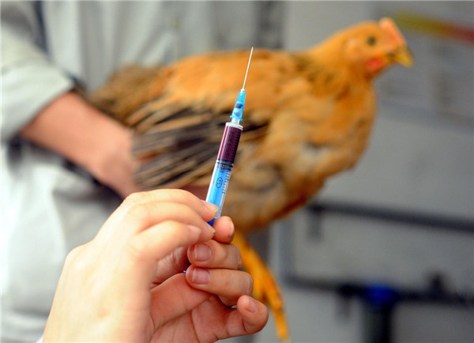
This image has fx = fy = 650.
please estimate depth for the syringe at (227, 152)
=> 13.5 inches.
